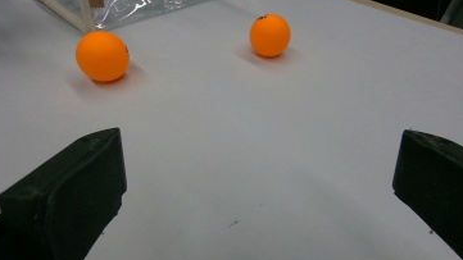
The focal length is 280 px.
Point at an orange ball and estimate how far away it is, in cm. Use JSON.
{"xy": [103, 56], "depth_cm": 21.2}
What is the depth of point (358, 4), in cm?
40.8
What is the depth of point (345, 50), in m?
0.30
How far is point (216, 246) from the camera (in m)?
0.14
